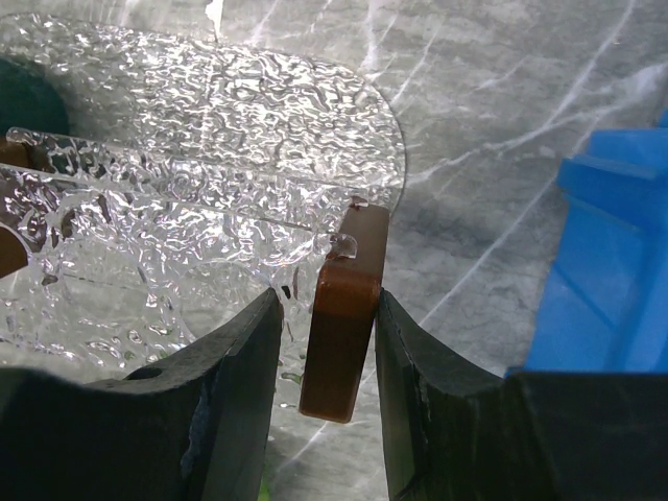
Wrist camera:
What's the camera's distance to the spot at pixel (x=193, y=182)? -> 198 mm
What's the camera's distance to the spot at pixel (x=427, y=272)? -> 256 mm
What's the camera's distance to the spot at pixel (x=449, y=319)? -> 263 mm
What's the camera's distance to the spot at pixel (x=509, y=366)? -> 265 mm
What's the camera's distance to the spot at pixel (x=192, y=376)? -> 71 mm
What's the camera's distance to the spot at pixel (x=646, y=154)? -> 147 mm
